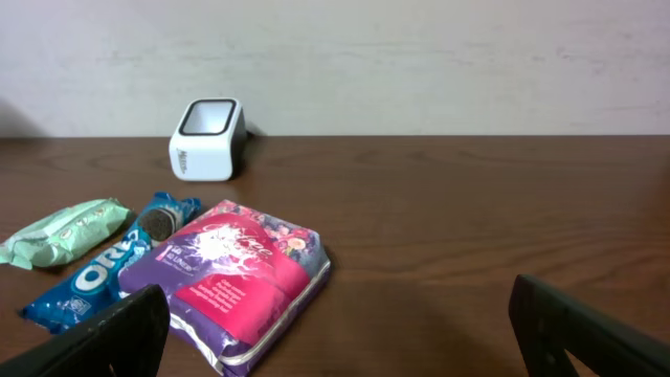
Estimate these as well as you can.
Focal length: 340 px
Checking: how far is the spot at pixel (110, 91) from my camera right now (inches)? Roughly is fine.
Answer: approximately 23 inches
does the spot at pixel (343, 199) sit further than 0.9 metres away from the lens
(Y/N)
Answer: N
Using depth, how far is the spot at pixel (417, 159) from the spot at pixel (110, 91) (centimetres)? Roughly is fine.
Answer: approximately 54 centimetres
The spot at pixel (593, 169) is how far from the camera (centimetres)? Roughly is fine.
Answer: approximately 48 centimetres
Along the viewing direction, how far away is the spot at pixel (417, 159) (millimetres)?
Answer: approximately 522 millimetres
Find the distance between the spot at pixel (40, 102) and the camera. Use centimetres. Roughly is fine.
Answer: approximately 61 centimetres
